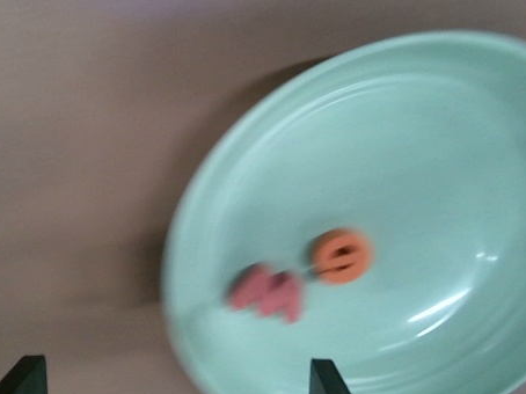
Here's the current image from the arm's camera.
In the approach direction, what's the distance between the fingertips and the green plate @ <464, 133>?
36mm.
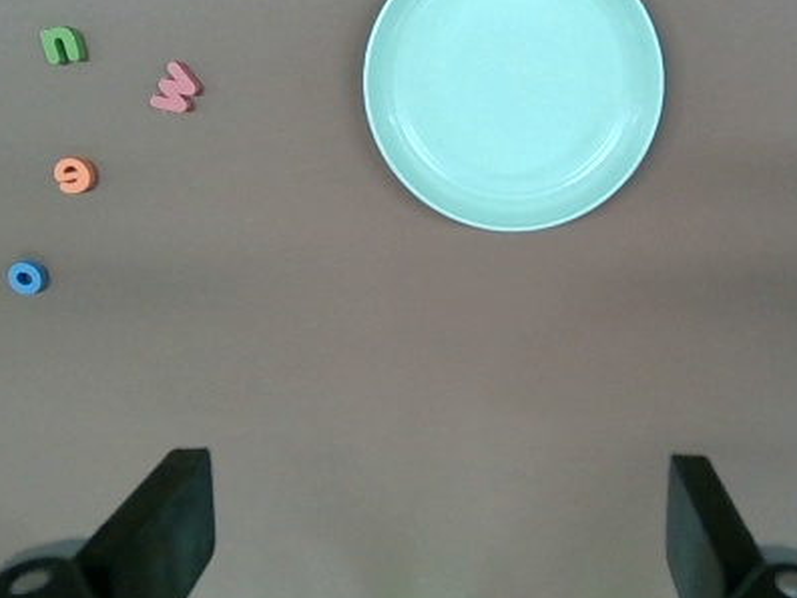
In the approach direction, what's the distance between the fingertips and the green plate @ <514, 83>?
384mm.
